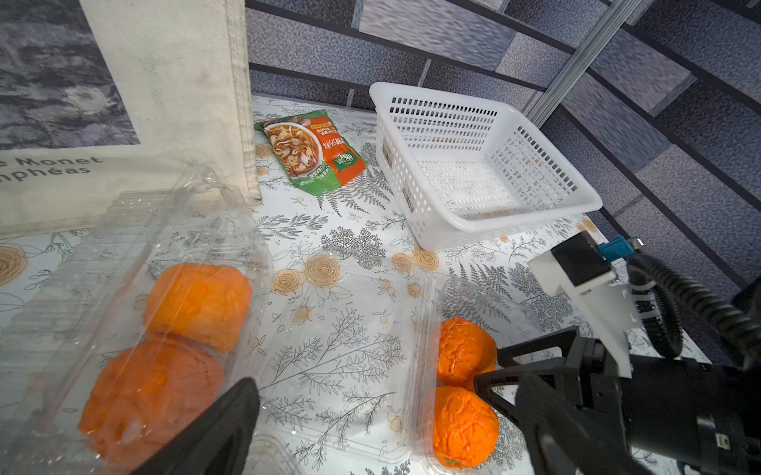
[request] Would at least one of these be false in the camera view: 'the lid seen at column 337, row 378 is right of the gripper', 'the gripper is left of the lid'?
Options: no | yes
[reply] yes
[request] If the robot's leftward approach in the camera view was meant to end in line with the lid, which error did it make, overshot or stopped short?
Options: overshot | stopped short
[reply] stopped short
